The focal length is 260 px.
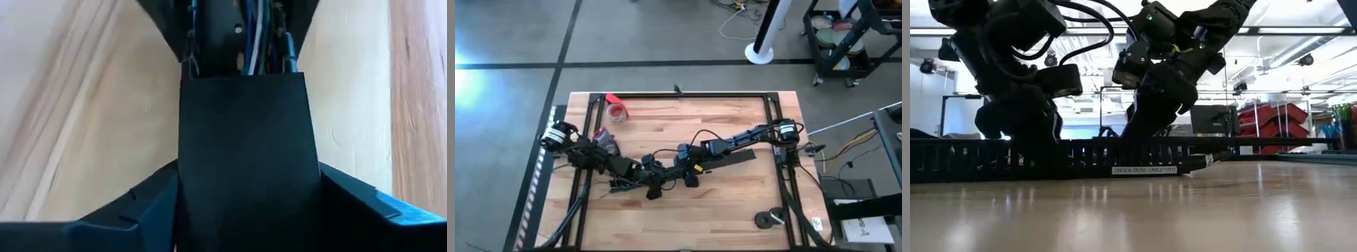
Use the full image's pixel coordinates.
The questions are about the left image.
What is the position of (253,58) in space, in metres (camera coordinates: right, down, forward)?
(0.013, -0.028, 0.107)

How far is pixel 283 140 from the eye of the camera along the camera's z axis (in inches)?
3.33

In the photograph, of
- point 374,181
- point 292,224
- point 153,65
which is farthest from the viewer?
point 153,65

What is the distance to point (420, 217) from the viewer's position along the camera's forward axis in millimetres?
59

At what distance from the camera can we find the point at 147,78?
16.9 cm

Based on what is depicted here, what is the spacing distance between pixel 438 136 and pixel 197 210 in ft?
0.452

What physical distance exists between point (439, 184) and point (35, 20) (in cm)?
28.7

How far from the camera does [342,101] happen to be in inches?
5.80

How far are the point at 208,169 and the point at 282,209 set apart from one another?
2.6 centimetres

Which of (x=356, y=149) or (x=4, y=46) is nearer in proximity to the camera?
(x=356, y=149)

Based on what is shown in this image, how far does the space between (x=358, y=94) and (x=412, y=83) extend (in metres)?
0.032

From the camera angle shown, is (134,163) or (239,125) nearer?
(239,125)

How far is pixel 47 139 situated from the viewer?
162 millimetres

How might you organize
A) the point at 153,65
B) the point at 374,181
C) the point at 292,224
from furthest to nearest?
the point at 153,65
the point at 374,181
the point at 292,224

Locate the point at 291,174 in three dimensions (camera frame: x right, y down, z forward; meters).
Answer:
(0.022, 0.016, 0.081)

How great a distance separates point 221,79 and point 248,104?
1.3 cm

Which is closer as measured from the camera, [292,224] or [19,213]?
[292,224]

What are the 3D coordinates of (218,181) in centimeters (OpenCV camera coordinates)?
(-0.1, 1.8, 8.1)

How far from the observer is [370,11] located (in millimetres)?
167

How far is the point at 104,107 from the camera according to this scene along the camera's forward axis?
0.165m

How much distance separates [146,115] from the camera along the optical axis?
160mm

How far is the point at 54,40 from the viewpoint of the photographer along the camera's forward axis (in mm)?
190

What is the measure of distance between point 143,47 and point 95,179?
0.091 metres
